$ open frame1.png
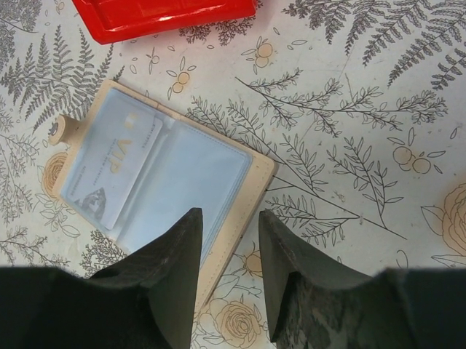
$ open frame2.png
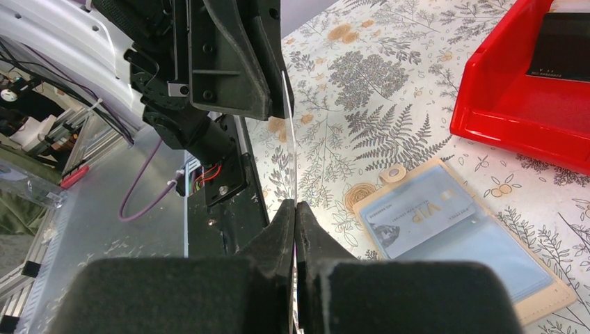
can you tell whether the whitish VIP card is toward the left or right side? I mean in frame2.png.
Right
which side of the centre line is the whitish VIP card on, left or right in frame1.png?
Left
